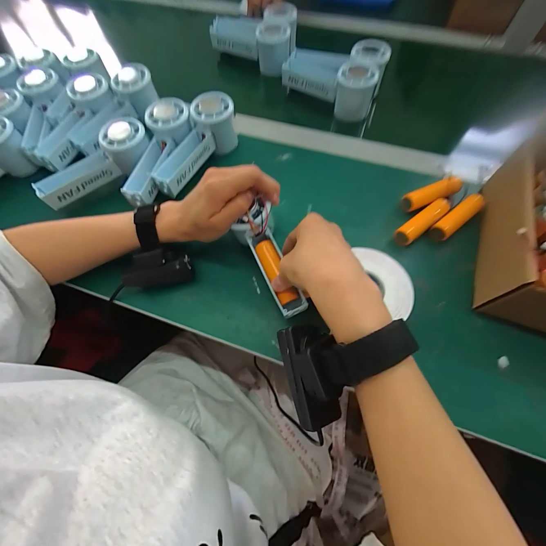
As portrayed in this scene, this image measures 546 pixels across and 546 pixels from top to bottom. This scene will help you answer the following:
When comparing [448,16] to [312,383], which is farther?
[448,16]

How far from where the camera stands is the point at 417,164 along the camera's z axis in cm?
37.3

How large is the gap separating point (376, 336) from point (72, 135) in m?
0.458

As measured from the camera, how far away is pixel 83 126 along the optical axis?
0.381m

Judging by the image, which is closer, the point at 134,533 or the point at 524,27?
the point at 134,533

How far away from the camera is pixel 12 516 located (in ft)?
0.378

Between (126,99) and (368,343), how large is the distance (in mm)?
463

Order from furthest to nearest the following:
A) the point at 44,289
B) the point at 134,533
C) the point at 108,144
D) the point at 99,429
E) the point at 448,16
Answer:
the point at 448,16
the point at 108,144
the point at 44,289
the point at 99,429
the point at 134,533

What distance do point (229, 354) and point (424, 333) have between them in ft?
0.997

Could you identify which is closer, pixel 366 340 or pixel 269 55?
pixel 366 340

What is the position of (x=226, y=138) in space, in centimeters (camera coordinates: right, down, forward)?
(-6.6, -18.9, 37.3)

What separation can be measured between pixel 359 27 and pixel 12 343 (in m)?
0.786

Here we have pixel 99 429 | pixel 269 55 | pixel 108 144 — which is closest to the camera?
pixel 99 429

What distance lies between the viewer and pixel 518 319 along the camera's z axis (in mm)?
265

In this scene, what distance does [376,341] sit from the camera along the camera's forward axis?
157 mm

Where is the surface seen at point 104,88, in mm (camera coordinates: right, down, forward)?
(-244, -268, 385)

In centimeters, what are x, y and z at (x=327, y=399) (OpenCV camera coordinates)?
(3.5, 8.2, 17.2)

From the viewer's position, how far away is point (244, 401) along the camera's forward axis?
0.402 m

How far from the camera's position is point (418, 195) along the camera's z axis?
32.4cm

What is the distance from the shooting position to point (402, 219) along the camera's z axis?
0.330 meters

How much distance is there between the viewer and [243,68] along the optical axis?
19.66 inches

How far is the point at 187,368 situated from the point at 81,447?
25.3 centimetres

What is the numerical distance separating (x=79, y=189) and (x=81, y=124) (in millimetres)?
113
